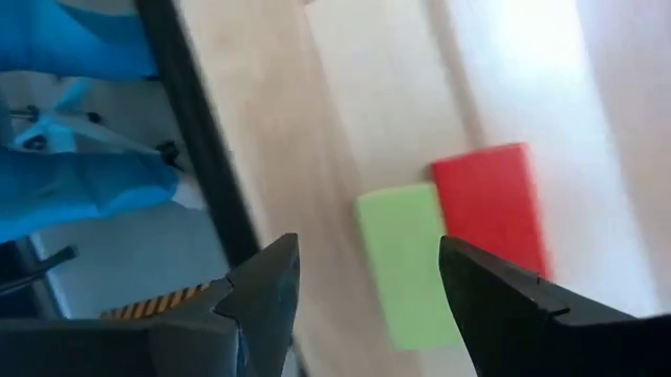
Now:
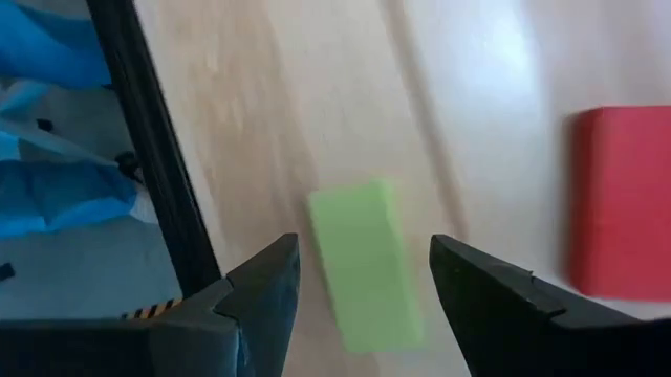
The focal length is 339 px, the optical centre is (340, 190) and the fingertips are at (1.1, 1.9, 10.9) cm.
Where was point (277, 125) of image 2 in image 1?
[321, 133]
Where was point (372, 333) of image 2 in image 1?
[420, 333]
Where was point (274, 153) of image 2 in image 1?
[319, 157]
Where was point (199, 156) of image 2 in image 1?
[248, 162]
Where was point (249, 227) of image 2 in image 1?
[296, 228]
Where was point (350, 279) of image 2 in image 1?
[399, 281]
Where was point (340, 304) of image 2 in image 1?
[388, 302]
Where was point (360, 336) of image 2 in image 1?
[405, 334]
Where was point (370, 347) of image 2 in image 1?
[414, 345]
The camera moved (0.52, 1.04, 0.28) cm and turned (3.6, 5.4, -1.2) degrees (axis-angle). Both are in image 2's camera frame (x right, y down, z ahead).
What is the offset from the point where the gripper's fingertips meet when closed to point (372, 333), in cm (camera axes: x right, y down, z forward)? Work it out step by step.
Match in image 1: (420, 333)
Lens distortion: small
Without the rotation = (420, 333) rotated by (-3.6, -5.4, 1.2) degrees = (385, 357)
Parallax in y = 357 - 333 = 24 px
Pixels from centre = 357 - 190 = 167 px
Depth = (focal length * move down - pixels from centre * move ahead) / parallax = (339 * 1.04 - 167 * 0.28) / 24 = (352.56 - 46.76) / 24 = 305.8 / 24 = 12.7 cm
Right of the camera = (x - centre x) * depth / focal length = (372 - 340) * 12.7 / 339 = 1.2 cm
Down from the camera = (y - centre y) * depth / focal length = (333 - 190) * 12.7 / 339 = 5.4 cm
Offset = (right, down, depth) - fingertips = (1.2, 5.4, 12.7) - (1.1, 1.9, 10.9) = (0.1, 3.5, 1.8) cm
Is that point where the fingertips would close? no
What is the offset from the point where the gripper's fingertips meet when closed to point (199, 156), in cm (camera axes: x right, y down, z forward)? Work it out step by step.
Match in image 1: (248, 162)
Lens distortion: small
Without the rotation = (248, 162) rotated by (-3.6, -5.4, 1.2) degrees = (213, 181)
Parallax in y = 181 - 156 = 25 px
Pixels from centre = 181 - 190 = -9 px
Depth = (focal length * move down - pixels from centre * move ahead) / parallax = (339 * 1.04 - (-9) * 0.28) / 25 = (352.56 - (-2.52)) / 25 = 355.08 / 25 = 14.2 cm
Right of the camera = (x - centre x) * depth / focal length = (199 - 340) * 14.2 / 339 = -5.9 cm
Down from the camera = (y - centre y) * depth / focal length = (156 - 190) * 14.2 / 339 = -1.4 cm
Offset = (right, down, depth) - fingertips = (-5.9, -1.4, 14.2) - (1.1, 1.9, 10.9) = (-7.0, -3.3, 3.3) cm
Is that point where the fingertips would close? no
